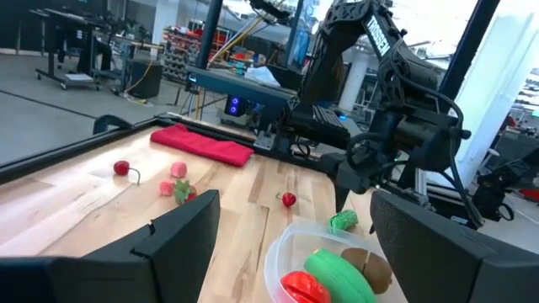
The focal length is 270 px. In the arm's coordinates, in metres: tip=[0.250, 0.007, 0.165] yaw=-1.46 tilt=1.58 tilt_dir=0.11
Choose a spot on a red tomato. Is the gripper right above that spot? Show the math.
Red tomato: pixel (307, 291)
Spot straight below the gripper: below the image
Offset right in the image ≈ 0.067 m
Offset up in the image ≈ 0.111 m
Image right, in the arm's axes = (cos(yaw), sin(yaw)) = (cos(-1.46), sin(-1.46)) = (0.111, -0.994)
Image up, in the arm's axes = (-sin(yaw), cos(yaw)) = (0.994, 0.111)
Move = offset right × image right + offset up × image up = 0.067 × (0.111, -0.994) + 0.111 × (0.994, 0.111) = (0.118, -0.054) m
Target = tip + move = (0.250, 0.007) + (0.118, -0.054) = (0.368, -0.047) m
Distance to move = √(0.118² + (-0.054)²) = 0.130 m
Lined up (within 0.02 m)? 0.130 ≥ 0.02, so no
